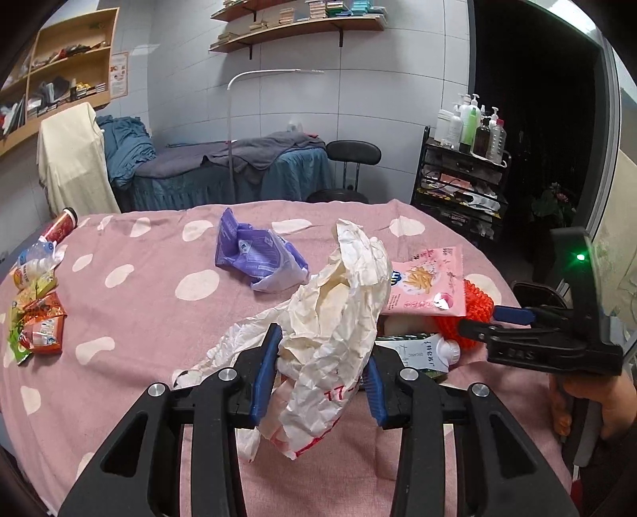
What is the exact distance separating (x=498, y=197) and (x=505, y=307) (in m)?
0.692

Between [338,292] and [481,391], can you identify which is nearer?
[481,391]

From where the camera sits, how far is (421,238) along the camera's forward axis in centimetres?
36.1

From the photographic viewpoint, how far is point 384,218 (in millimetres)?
418

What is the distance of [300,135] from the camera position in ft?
4.032

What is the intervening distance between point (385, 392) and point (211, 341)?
0.215m

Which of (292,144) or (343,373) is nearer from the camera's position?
(343,373)

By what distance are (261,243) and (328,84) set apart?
139.1cm

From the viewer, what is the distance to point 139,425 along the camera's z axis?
1.81 inches

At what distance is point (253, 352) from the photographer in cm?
9.1

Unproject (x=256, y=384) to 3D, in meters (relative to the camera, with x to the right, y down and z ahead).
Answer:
(-0.021, 0.039, 0.074)

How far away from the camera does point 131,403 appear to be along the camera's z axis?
0.155 metres

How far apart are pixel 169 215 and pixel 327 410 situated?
23.71 inches

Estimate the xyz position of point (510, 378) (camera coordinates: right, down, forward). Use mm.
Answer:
(189, 110, 169)

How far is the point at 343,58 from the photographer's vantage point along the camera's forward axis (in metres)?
1.037

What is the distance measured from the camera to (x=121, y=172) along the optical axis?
4.036 feet

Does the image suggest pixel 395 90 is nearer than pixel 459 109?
No

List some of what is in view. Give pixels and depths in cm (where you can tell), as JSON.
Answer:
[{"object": "crumpled white paper wrapper", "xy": [339, 310]}, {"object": "pink spotted tablecloth", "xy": [139, 318], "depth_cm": 26.2}, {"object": "red can", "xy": [59, 226]}]
